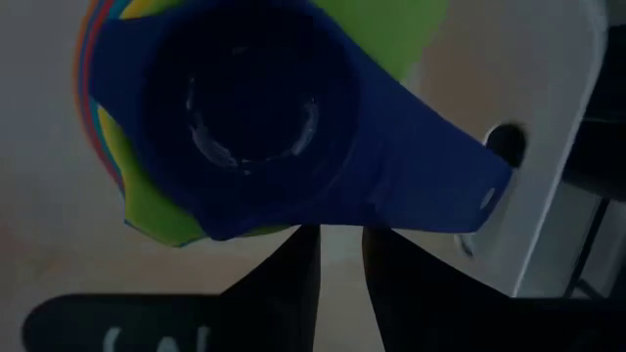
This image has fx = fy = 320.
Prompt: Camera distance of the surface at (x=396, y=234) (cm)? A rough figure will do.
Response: Somewhere near 9 cm.

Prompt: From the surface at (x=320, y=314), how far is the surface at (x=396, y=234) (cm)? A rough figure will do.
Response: Somewhere around 14 cm.

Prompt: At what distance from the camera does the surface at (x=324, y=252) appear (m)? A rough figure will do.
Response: Roughly 0.19 m from the viewpoint.

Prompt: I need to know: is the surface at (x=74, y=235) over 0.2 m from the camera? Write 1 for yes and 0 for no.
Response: 0

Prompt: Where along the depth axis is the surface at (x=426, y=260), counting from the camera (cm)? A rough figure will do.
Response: It's roughly 7 cm from the lens.

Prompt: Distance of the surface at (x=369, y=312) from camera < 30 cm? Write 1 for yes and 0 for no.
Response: 1

